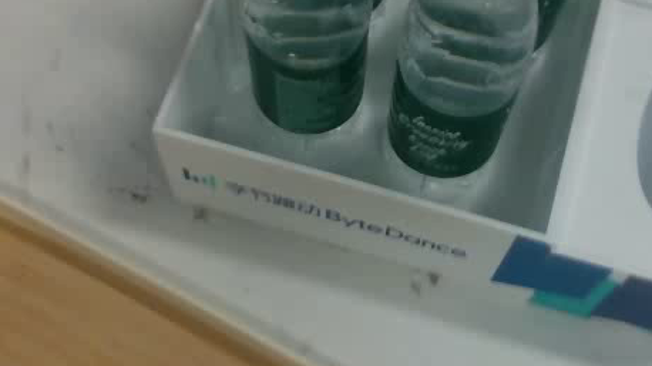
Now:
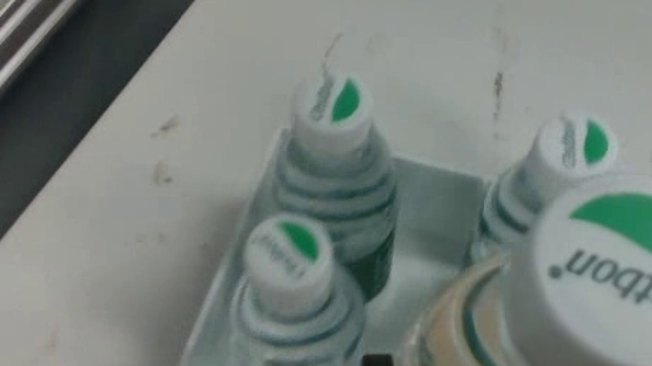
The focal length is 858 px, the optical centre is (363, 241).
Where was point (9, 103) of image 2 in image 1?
out of view
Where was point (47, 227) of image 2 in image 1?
out of view
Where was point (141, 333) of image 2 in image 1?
[142, 55]
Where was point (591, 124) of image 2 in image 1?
out of view
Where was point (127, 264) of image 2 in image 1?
out of view
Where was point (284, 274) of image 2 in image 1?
out of view
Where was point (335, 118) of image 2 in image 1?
out of view
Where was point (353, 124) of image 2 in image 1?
out of view
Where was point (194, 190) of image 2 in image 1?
out of view
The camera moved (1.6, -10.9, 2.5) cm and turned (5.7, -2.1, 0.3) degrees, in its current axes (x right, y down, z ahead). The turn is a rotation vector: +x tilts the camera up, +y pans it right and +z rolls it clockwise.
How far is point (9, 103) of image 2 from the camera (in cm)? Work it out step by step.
Same point in image 1: out of view, so can't triangulate
Estimated depth ≈ 60.3 cm
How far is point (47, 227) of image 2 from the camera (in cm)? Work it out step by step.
Same point in image 1: out of view, so can't triangulate
Estimated depth ≈ 51.6 cm
